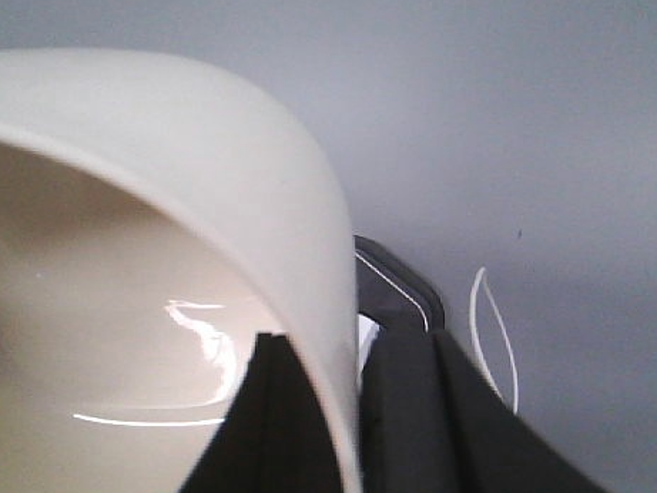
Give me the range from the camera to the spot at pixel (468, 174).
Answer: 1068 mm
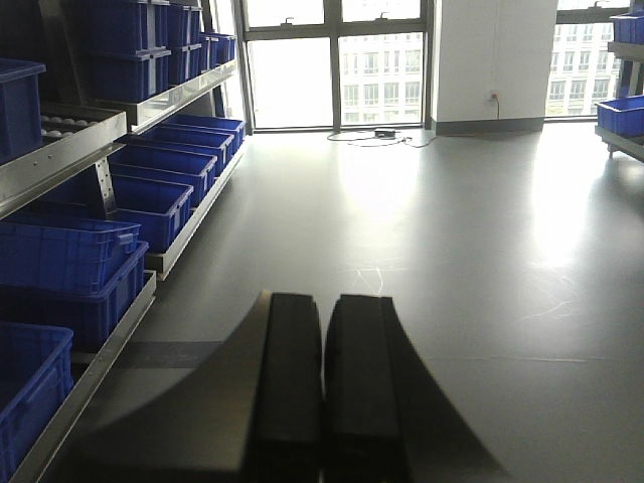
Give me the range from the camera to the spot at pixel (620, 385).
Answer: 1472 mm
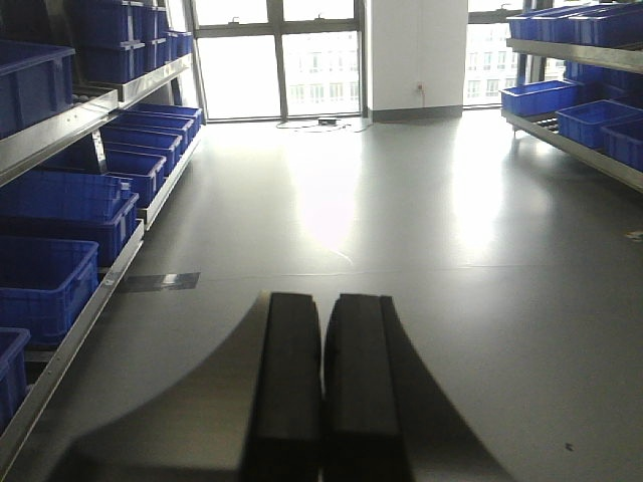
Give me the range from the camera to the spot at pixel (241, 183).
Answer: 2868 mm
